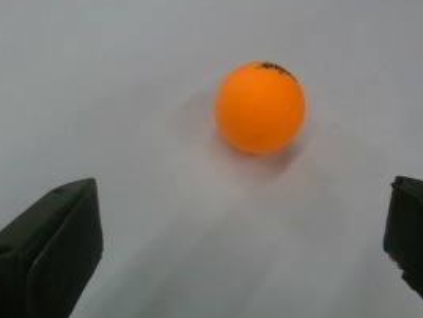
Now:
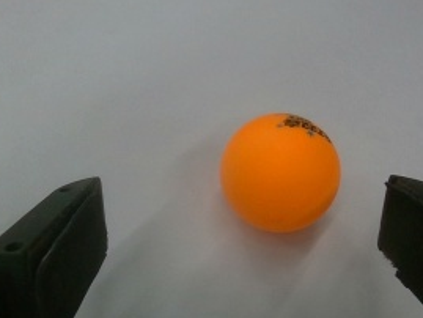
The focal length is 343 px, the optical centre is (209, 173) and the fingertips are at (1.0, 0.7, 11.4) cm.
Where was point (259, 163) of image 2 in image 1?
[243, 96]
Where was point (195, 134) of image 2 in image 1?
[192, 90]
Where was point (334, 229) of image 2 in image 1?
[304, 157]
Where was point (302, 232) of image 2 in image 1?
[277, 152]
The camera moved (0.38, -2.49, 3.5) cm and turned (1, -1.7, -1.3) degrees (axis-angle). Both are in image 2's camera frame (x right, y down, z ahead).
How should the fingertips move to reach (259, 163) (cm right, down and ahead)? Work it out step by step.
In image 1: (243, 96)
Lens distortion: small
Corrected for the turn = (243, 96) rotated by (-1, 1.7, 1.3) degrees = (255, 103)
Disparity in y = 103 - 163 = -60 px
Pixels from centre = 103 - 173 = -70 px
Depth = (focal length × move down - pixels from centre × move ahead) / disparity = (343 × (-2.49) - (-70) × 3.5) / (-60) = (-854.07 - (-245)) / (-60) = -609.07 / (-60) = 10.2 cm
Right of the camera = (x - centre x) × depth / focal length = (259 - 209) × 10.2 / 343 = 1.5 cm
Down from the camera = (y - centre y) × depth / focal length = (163 - 173) × 10.2 / 343 = -0.3 cm
From the fingertips = (right, down, depth) - fingertips = (1.5, -0.3, 10.2) - (1.0, 0.7, 11.4) = (0.5, -1.0, -1.2) cm
If I closed now, would that point be between the fingertips? maybe
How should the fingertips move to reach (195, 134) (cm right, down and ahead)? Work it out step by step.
In image 1: (192, 90)
Lens distortion: small
Corrected for the turn = (192, 90) rotated by (-1, 1.7, 1.3) degrees = (204, 96)
Disparity in y = 96 - 134 = -38 px
Pixels from centre = 96 - 173 = -77 px
Depth = (focal length × move down - pixels from centre × move ahead) / disparity = (343 × (-2.49) - (-77) × 3.5) / (-38) = (-854.07 - (-269.5)) / (-38) = -584.57 / (-38) = 15.4 cm
Right of the camera = (x - centre x) × depth / focal length = (195 - 209) × 15.4 / 343 = -0.6 cm
Down from the camera = (y - centre y) × depth / focal length = (134 - 173) × 15.4 / 343 = -1.8 cm
From the fingertips = (right, down, depth) - fingertips = (-0.6, -1.8, 15.4) - (1.0, 0.7, 11.4) = (-1.6, -2.5, 4.0) cm
If I closed now, would that point be between the fingertips? no
